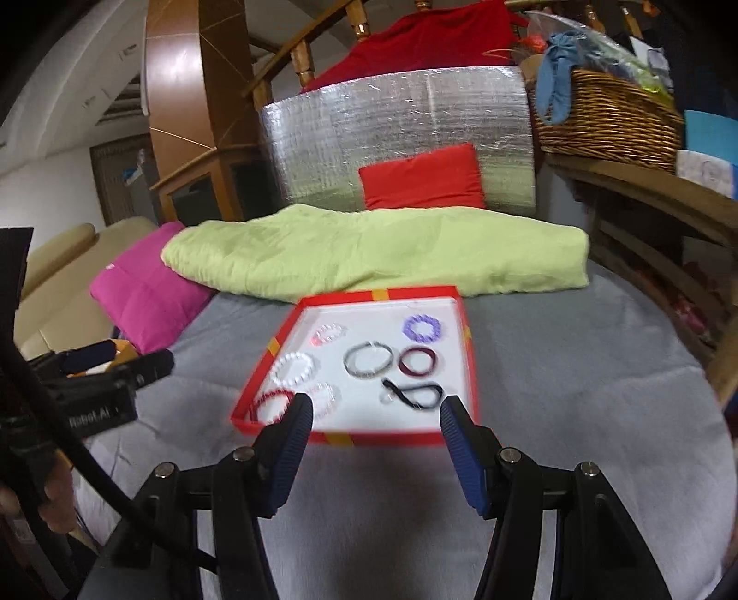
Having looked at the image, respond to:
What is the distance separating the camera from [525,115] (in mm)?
639

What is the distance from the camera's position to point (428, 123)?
0.78 meters

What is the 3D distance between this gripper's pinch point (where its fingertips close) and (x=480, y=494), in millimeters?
68

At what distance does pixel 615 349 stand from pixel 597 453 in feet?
0.60

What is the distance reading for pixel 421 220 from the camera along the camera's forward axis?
0.54 m

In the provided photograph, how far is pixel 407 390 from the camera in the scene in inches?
11.95

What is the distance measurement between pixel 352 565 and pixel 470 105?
112.1 centimetres

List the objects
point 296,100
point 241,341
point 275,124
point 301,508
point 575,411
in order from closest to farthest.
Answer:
point 301,508
point 575,411
point 241,341
point 296,100
point 275,124

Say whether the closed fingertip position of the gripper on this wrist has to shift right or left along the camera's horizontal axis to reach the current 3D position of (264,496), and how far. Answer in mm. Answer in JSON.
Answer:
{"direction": "left", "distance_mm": 32}

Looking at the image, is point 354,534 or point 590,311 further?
point 590,311

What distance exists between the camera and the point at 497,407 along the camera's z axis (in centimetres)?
27.1

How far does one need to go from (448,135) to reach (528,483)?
3.385ft

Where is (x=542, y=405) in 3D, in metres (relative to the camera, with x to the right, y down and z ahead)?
(0.181, 0.087, 0.258)

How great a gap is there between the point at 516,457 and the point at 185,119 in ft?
4.28

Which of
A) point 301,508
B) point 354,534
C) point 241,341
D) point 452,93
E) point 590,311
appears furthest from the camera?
point 452,93

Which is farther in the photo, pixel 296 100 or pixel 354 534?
pixel 296 100

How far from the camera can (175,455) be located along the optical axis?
271 millimetres

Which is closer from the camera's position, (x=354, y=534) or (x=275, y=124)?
(x=354, y=534)

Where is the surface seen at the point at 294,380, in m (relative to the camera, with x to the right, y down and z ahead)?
(-0.102, 0.072, 0.352)

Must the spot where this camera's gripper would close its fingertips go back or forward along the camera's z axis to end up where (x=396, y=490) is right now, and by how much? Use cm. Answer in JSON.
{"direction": "forward", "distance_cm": 8.8}

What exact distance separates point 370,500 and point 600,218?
1.12 meters

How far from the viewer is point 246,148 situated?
0.90 m

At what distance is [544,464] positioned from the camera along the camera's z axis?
20.2 centimetres

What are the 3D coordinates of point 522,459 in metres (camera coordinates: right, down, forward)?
(0.046, 0.042, 0.072)

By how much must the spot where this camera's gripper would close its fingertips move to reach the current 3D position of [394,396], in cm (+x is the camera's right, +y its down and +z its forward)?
(2.1, 4.2, 17.5)

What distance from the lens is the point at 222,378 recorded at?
1.281ft
